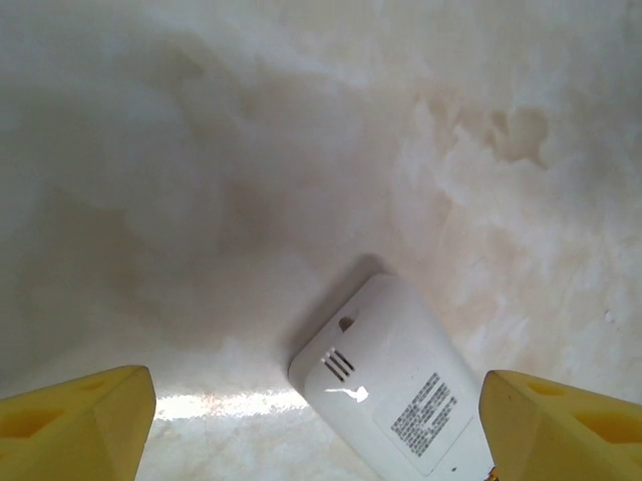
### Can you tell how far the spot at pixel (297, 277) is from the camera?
About 134 mm

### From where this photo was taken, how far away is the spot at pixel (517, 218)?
About 183 mm

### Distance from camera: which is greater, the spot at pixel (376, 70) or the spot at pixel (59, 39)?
The spot at pixel (376, 70)

